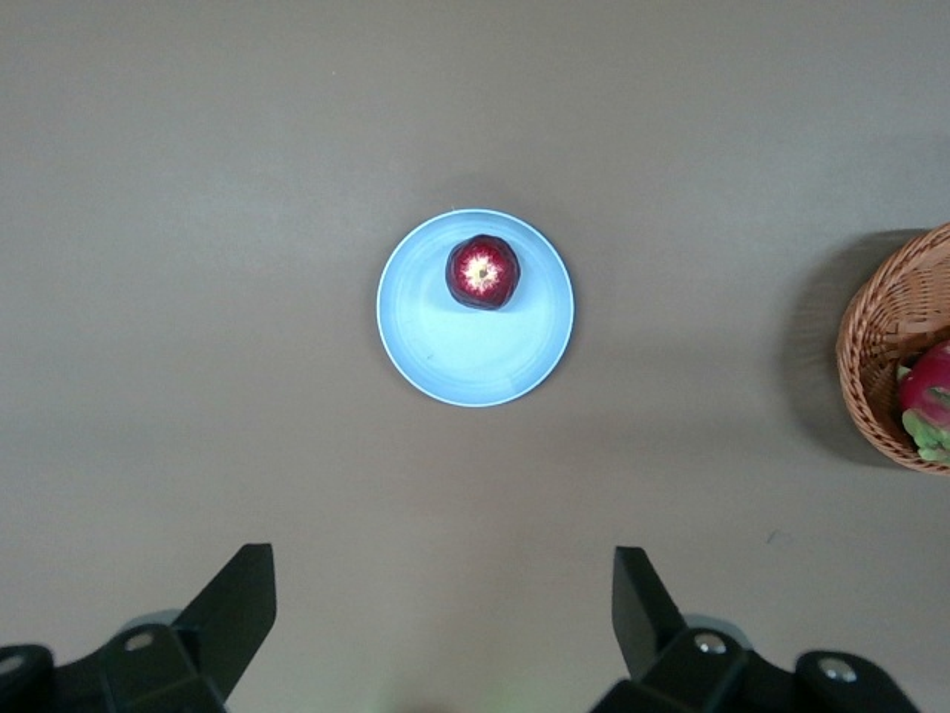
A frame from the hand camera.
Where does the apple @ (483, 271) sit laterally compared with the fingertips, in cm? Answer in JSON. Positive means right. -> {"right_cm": 1.3}
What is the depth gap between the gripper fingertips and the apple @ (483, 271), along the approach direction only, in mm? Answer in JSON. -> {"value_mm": 362}
